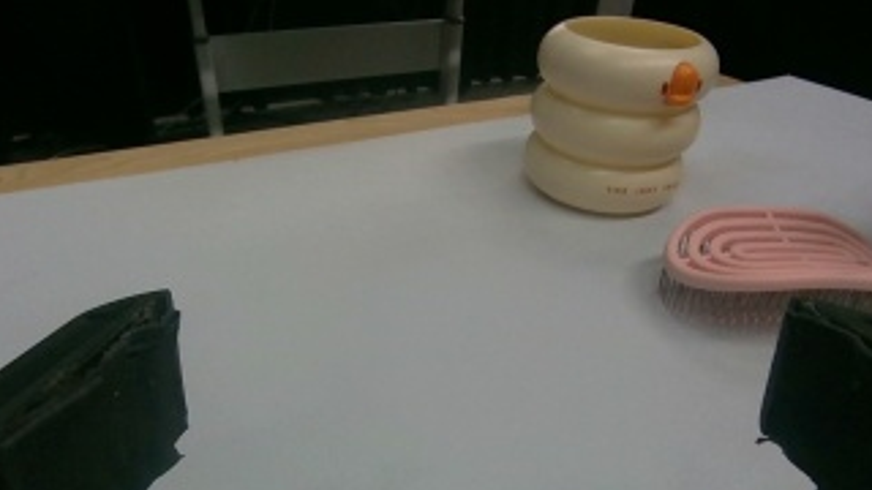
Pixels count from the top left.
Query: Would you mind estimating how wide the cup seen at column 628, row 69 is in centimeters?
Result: 10
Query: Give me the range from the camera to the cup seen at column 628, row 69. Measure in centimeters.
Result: 32
